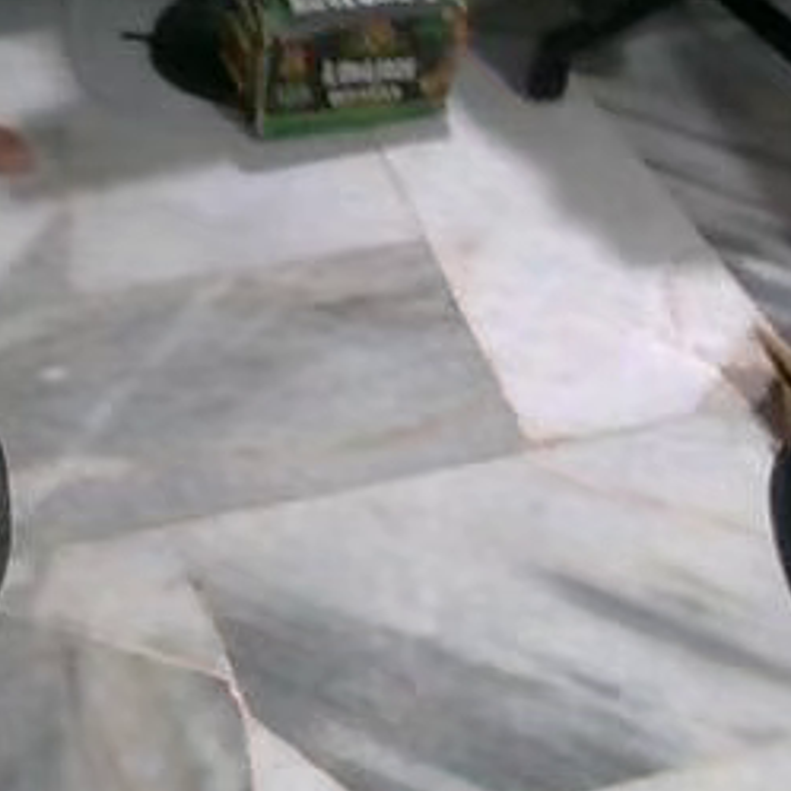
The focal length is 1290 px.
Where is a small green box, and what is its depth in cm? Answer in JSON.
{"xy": [347, 30], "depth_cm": 131.6}
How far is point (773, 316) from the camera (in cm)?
121.7
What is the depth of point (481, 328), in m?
1.190
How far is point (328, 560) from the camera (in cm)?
100.0
